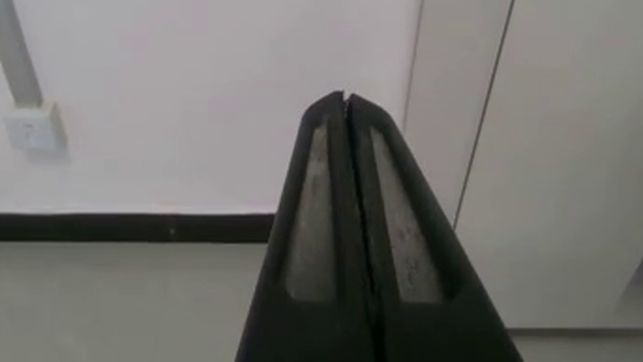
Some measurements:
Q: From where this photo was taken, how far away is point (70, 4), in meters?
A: The depth is 0.749 meters.
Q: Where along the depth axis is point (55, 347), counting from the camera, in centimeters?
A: Roughly 91.2 centimeters.
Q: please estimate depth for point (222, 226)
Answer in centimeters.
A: Close to 102.6 centimeters.
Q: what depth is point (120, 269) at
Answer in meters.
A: The camera is 1.008 meters from point (120, 269).
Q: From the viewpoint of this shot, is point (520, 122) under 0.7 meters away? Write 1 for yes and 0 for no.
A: 1
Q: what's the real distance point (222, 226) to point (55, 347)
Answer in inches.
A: About 12.2 inches.
